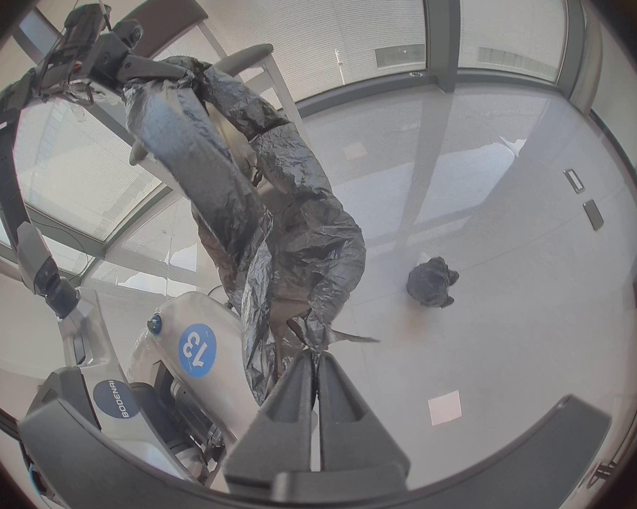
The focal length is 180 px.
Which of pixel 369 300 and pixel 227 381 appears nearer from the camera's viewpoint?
pixel 227 381

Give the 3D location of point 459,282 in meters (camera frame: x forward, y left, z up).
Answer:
(0.402, -0.362, -0.071)

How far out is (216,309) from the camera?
31.6 cm

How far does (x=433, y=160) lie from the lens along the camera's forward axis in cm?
53.1

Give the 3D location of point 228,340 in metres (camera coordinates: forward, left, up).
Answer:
(0.269, 0.148, -0.143)

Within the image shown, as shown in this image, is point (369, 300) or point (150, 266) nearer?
point (369, 300)

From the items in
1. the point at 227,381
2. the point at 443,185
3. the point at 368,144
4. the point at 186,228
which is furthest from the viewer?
the point at 186,228

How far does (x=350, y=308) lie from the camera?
464 millimetres

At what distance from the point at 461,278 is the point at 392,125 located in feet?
2.074

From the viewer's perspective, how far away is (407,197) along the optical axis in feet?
1.699

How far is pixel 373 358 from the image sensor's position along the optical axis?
1.339 ft

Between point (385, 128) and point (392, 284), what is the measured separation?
2.034ft

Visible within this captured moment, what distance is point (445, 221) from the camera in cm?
46.0

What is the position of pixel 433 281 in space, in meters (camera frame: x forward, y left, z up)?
(0.296, -0.205, -0.047)

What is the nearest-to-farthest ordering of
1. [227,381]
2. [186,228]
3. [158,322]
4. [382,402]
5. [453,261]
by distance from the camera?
[227,381] → [158,322] → [382,402] → [453,261] → [186,228]

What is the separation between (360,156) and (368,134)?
13.3 centimetres

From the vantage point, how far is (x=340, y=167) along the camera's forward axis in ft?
2.052

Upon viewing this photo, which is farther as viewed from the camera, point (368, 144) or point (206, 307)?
point (368, 144)

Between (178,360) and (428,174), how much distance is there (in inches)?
31.84

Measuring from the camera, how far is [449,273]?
0.294 m

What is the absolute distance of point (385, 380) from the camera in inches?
15.03

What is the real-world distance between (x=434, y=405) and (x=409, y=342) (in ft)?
0.587

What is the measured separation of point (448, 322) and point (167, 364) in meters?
0.641
